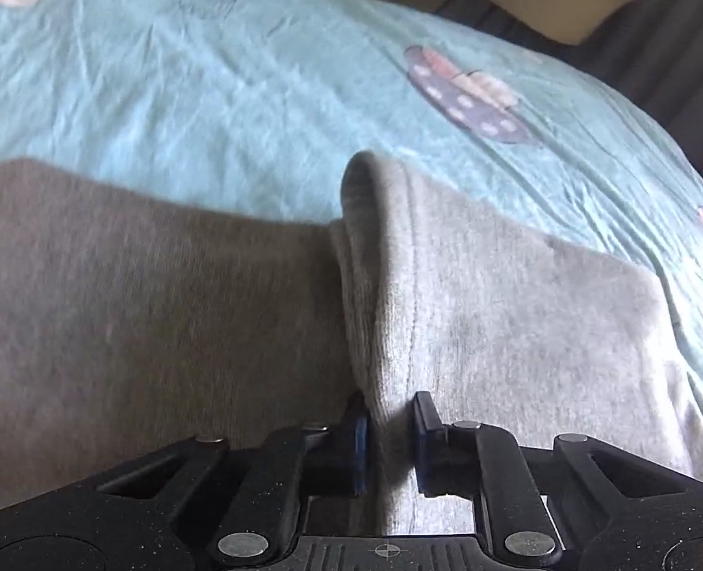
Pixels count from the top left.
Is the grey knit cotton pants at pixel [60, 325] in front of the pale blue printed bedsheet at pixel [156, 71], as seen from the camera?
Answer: Yes
